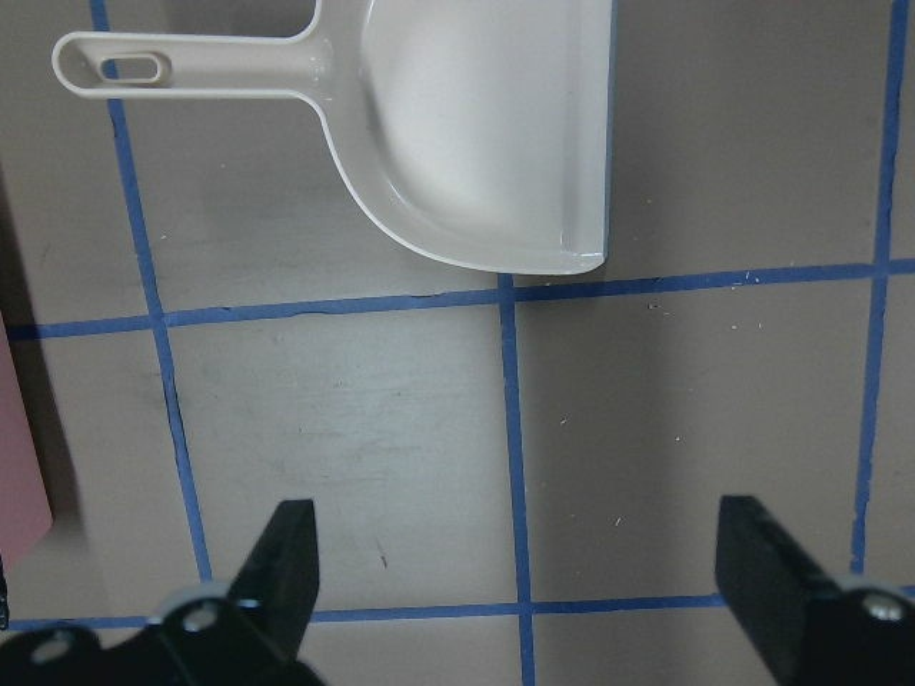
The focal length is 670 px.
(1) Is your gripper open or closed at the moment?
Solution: It's open, with its two fingers wide apart.
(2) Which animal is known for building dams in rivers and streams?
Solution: The beaver
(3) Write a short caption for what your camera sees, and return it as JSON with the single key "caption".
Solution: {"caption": "A pale plastic dustpan on a grey surface marked with a blue grid"}
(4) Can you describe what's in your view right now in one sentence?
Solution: A whitish plastic scoop that looks like a dustpan lies on a grey surface with blue grid lines, with part of a pink object at the left edge and two dark gripper fingers at the bottom.
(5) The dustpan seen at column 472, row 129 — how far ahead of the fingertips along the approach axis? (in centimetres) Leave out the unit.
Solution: 28
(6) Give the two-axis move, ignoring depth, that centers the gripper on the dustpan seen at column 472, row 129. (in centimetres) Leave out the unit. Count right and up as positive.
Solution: (-2, +11)
